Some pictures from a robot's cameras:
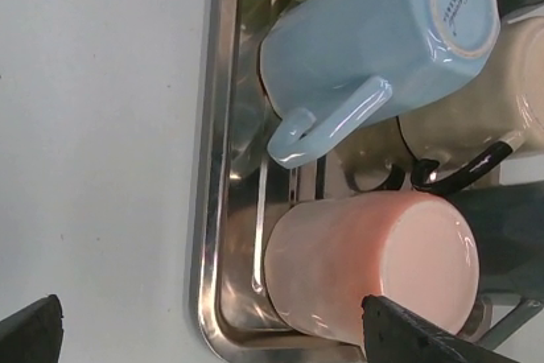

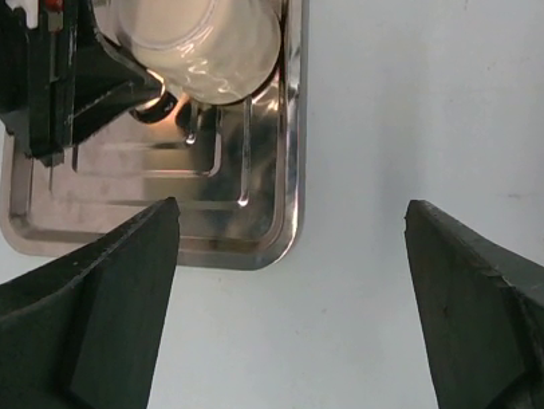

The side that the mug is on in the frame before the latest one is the right.
